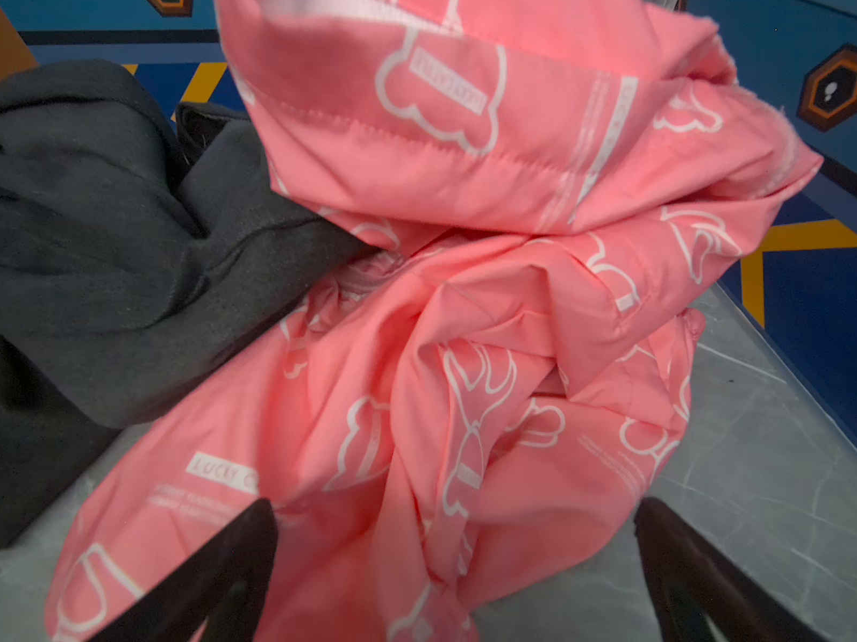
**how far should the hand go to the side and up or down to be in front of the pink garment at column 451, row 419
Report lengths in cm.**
Left by 0.0 centimeters, up by 0.8 centimeters

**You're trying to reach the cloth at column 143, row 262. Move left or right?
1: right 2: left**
2

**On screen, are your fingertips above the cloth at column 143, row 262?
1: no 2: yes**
1

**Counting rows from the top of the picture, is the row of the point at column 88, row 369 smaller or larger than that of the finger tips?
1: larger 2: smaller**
2

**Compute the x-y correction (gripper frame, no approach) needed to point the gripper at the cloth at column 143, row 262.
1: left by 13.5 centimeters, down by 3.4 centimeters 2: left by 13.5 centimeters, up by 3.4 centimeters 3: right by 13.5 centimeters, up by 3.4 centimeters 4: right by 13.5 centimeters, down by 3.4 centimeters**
2

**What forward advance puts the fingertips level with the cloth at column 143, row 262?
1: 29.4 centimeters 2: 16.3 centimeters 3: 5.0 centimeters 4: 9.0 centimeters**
4

